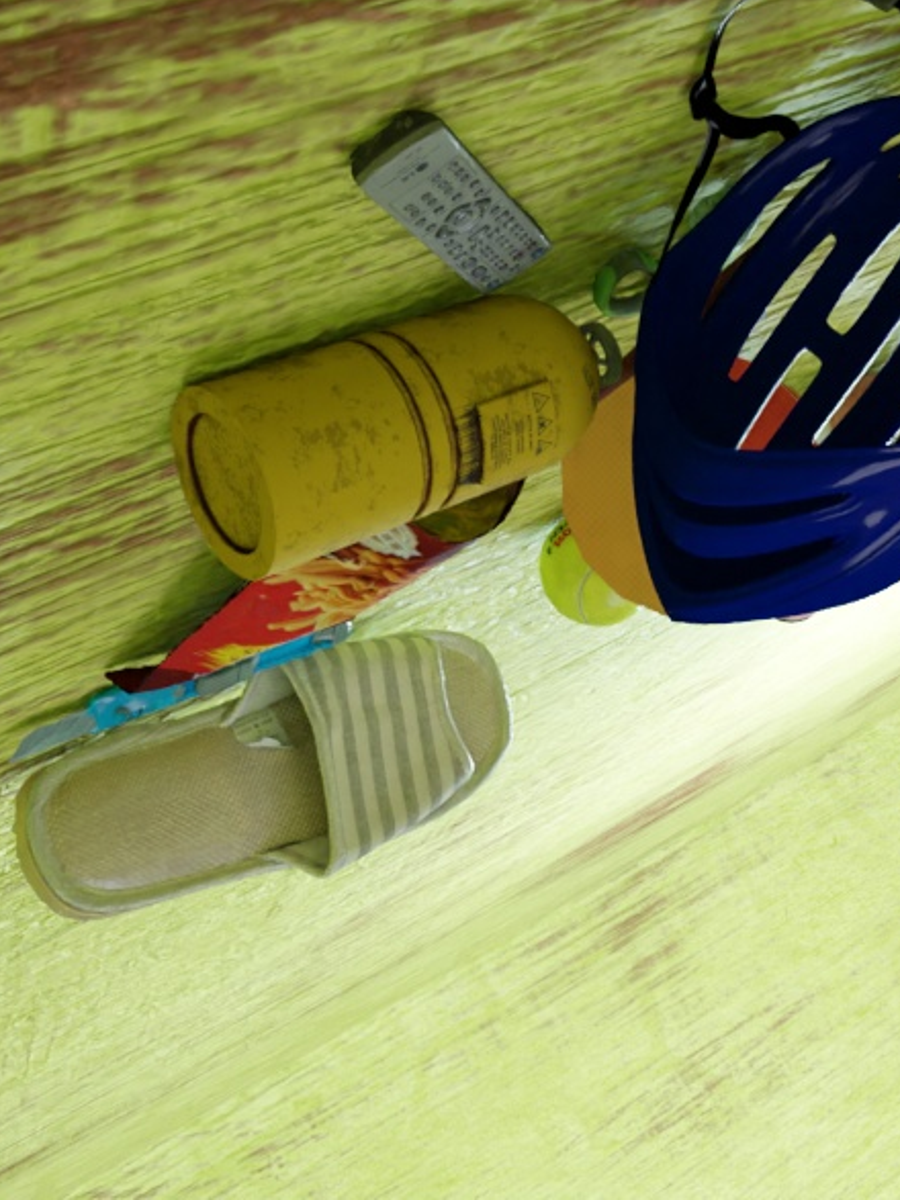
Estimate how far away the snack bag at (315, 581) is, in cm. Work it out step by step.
Opposite edges: (107, 674), (495, 527)
Actual span ≈ 17.9 cm
Span in pixels = √((495 − 107)² + (674 − 527)²) = 415 px
Focal length ≈ 1880 px
Depth = focal length × actual span / span in pixels = 1880 × 17.9 / 415 = 81.1 cm
